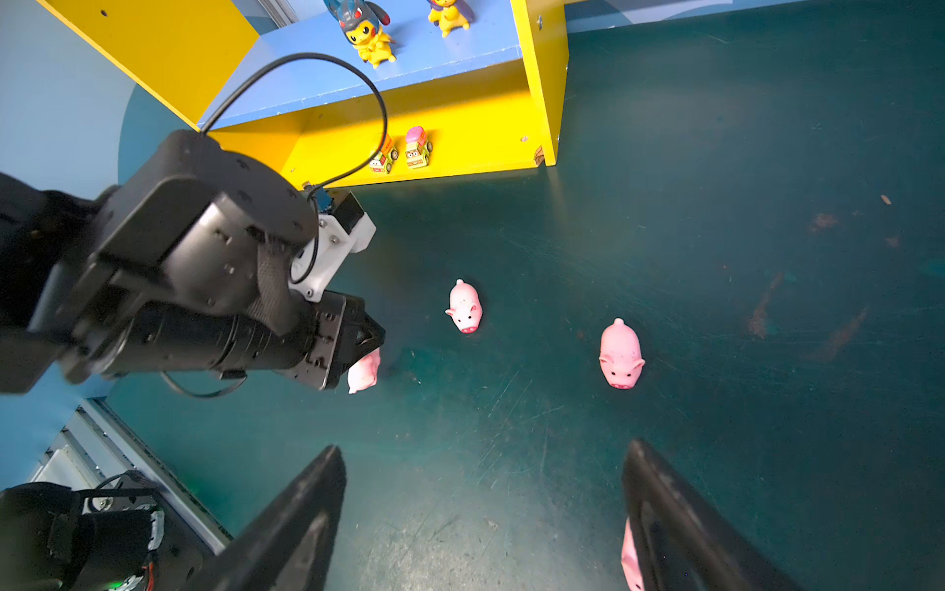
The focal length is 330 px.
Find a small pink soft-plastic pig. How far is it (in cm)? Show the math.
Pixel: (621, 364)
Endpoints: (599, 359), (640, 348)
Size in pixels = sqrt((640 - 599)^2 + (359 - 348)^2) = 42 px
Real size ≈ 3.4 cm
Distance = focal length * real size / size in pixels = 330 * 3.4 / 42 = 26.7 cm
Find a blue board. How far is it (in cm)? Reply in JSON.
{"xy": [303, 84], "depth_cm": 43.1}
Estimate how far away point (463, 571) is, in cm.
26.3
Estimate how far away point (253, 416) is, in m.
0.401
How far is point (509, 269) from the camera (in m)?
0.369
